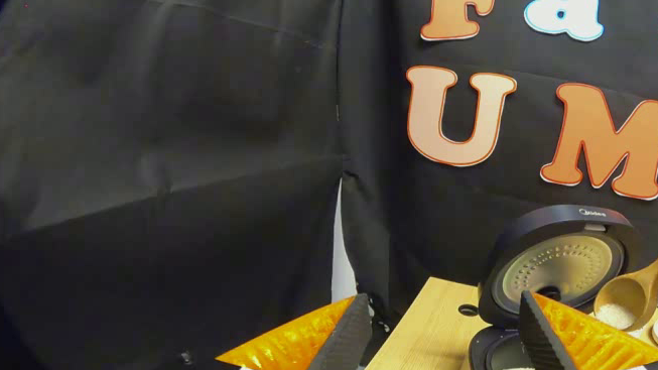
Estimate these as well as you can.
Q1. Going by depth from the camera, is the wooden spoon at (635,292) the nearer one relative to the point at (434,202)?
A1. Yep.

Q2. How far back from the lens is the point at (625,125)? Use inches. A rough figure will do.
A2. 22 inches.

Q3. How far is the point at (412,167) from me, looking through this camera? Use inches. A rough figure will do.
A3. 39 inches.

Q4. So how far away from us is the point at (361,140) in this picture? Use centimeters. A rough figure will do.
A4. 106 centimeters.

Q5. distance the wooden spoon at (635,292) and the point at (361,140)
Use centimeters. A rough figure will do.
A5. 92 centimeters.

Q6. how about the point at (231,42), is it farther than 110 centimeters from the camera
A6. Nope.

